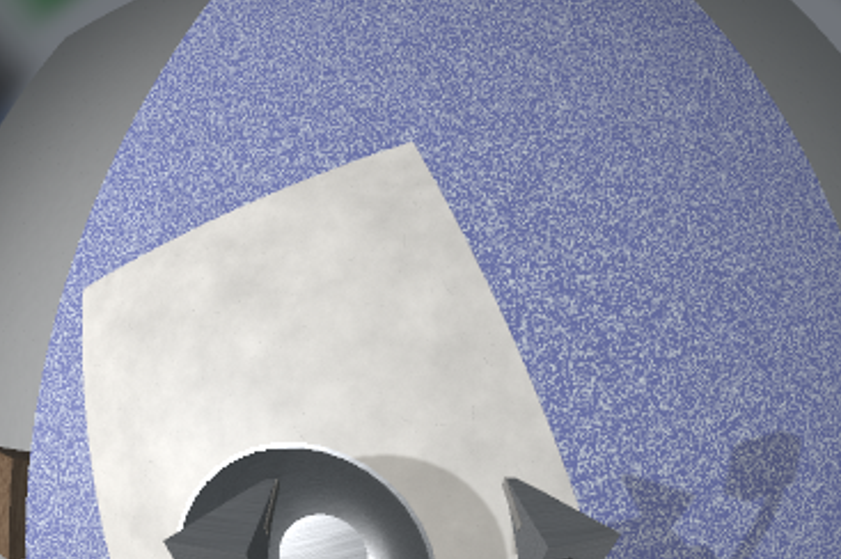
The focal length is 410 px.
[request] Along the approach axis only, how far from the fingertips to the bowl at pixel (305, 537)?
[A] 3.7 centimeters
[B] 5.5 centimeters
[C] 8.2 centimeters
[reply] C
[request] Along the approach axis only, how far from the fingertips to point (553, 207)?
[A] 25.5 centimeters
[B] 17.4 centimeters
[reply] A
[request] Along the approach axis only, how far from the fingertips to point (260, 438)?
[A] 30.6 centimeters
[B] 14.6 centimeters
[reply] B
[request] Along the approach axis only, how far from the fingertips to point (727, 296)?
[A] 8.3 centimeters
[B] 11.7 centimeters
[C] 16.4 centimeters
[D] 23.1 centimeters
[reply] C
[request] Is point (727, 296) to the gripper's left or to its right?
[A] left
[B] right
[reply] B
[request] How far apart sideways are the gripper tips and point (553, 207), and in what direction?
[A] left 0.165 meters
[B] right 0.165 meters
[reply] B
